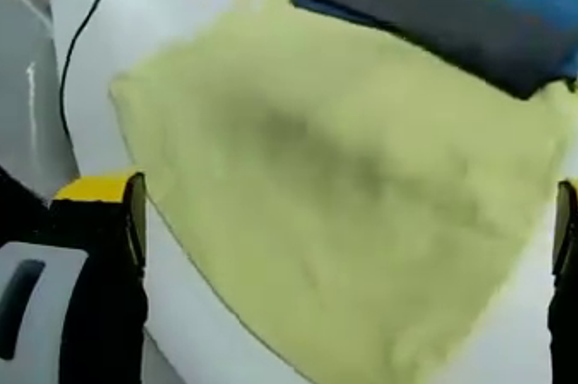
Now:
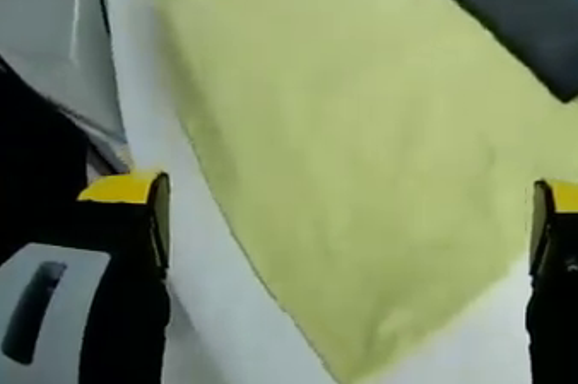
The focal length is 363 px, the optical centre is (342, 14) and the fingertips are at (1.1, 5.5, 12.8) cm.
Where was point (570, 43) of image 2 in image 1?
[515, 46]
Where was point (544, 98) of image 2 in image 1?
[503, 100]
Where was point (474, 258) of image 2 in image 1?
[473, 266]
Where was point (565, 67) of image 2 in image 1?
[515, 68]
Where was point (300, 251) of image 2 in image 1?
[287, 296]
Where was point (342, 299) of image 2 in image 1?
[344, 335]
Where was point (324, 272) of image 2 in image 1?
[317, 312]
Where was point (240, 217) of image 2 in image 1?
[220, 275]
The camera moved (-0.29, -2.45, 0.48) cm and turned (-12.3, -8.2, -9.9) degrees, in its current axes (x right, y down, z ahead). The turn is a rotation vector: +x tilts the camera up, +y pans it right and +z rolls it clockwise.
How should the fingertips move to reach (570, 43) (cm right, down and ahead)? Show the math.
Same point in image 1: (515, 46)
Lens distortion: large, but it mostly cancels out here
With the camera's turn undone = (515, 46) rotated by (12.3, 8.2, 9.9) degrees = (581, 4)
Disparity in y = 4 - 43 = -39 px
Pixels from centre = 4 - 14 = -10 px
Depth = (focal length · move down - pixels from centre · move ahead) / disparity = (363 · (-2.45) - (-10) · 0.48) / (-39) = (-889.35 - (-4.8)) / (-39) = -884.55 / (-39) = 22.7 cm
Right of the camera ≈ 16.6 cm
Down from the camera ≈ 2.1 cm
Offset = (right, down, depth) - fingertips = (16.6, 2.1, 22.7) - (1.1, 5.5, 12.8) = (15.5, -3.4, 9.9) cm
Between the fingers? no
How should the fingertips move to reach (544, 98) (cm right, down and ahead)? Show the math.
Same point in image 1: (503, 100)
Lens distortion: large, but it mostly cancels out here
With the camera's turn undone = (503, 100) rotated by (12.3, 8.2, 9.9) degrees = (551, 56)
Disparity in y = 56 - 98 = -42 px
Pixels from centre = 56 - 14 = 42 px
Depth = (focal length · move down - pixels from centre · move ahead) / disparity = (363 · (-2.45) - 42 · 0.48) / (-42) = (-889.35 - 20.16) / (-42) = -909.51 / (-42) = 21.7 cm
Right of the camera ≈ 13.9 cm
Down from the camera ≈ 5.7 cm
Offset = (right, down, depth) - fingertips = (13.9, 5.7, 21.7) - (1.1, 5.5, 12.8) = (12.8, 0.2, 8.9) cm
Between the fingers? no
